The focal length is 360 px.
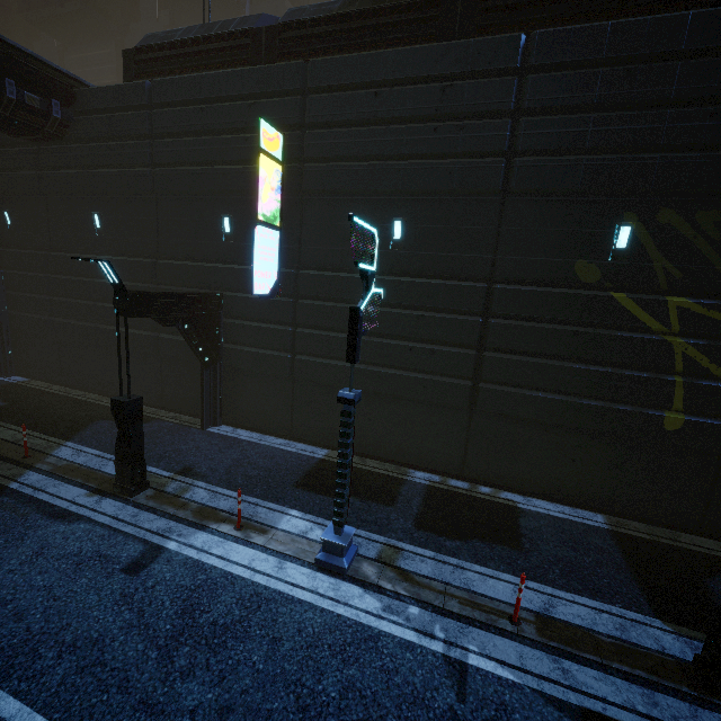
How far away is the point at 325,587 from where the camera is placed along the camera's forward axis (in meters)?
6.73

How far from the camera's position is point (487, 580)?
7223 mm

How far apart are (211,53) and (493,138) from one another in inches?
400

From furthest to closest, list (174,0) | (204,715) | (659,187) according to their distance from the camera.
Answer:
(174,0) > (659,187) > (204,715)

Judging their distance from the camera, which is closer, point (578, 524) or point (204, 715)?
point (204, 715)

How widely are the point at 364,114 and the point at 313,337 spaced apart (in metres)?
6.64

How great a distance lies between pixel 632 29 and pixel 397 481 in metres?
12.4

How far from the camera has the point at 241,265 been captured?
42.0 feet

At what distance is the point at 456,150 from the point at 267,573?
36.0 ft

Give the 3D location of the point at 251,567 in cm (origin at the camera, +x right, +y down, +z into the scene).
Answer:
(-213, 405, 707)

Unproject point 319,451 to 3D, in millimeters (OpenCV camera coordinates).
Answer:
(-1395, 3076, 12227)

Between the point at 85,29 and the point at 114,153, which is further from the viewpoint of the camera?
the point at 85,29

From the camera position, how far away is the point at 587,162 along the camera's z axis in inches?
343

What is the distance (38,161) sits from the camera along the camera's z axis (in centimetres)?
1474

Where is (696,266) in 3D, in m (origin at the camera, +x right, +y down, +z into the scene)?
(7.95, -2.22, 8.52)

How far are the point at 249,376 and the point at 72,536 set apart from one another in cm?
677

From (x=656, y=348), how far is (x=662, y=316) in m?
0.80

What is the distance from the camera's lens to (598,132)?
8.55m

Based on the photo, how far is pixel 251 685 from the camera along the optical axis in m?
5.01

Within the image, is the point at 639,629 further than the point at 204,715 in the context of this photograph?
Yes

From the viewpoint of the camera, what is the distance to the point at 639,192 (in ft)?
28.0

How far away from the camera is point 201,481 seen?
9836mm

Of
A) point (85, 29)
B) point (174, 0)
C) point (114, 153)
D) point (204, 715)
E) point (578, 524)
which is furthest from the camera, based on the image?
point (85, 29)
